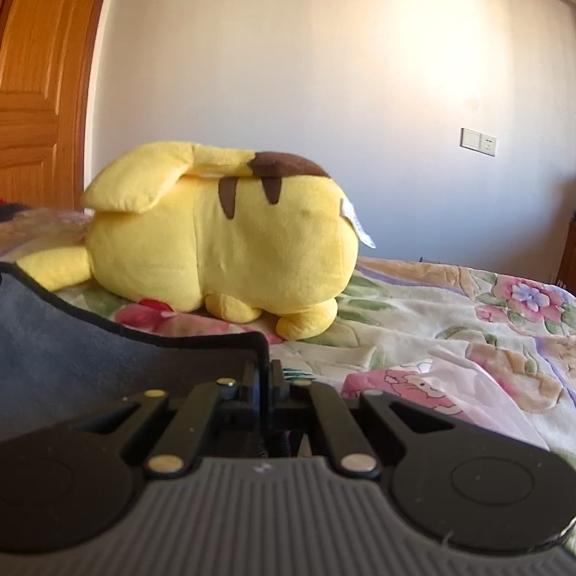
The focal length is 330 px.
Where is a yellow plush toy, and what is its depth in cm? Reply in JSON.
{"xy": [239, 232], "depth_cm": 36.3}
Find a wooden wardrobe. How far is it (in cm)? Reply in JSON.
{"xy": [22, 142], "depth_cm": 101.1}
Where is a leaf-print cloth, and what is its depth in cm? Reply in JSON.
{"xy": [524, 331], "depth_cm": 41.1}
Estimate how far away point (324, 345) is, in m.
0.362
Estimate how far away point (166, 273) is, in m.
0.370
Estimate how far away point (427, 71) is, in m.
0.946
